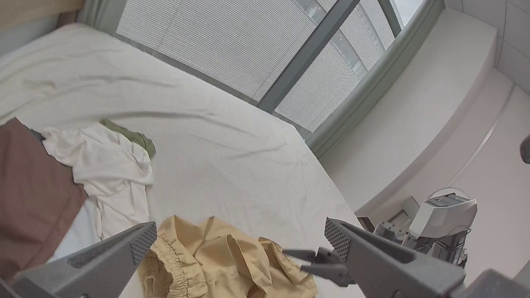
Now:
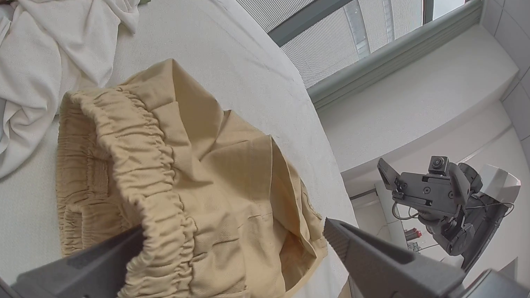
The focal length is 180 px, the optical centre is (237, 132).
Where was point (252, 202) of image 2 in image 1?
[223, 267]
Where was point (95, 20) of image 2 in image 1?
[135, 195]
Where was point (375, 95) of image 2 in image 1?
[373, 121]
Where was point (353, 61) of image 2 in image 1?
[342, 100]
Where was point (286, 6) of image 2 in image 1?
[266, 78]
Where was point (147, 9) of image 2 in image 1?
[156, 160]
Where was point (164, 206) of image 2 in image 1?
[177, 272]
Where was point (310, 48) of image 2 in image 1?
[298, 104]
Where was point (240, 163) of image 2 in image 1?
[214, 250]
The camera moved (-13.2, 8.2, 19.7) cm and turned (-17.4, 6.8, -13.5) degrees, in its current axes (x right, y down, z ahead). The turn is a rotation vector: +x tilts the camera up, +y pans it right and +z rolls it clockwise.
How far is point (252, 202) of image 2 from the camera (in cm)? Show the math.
Match in image 1: (223, 267)
Lens distortion: too large to triangulate
Depth by eye ≈ 16.4 cm
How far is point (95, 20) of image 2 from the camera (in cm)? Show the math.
Match in image 1: (135, 195)
Lens distortion: too large to triangulate
Depth by eye ≈ 12.3 cm
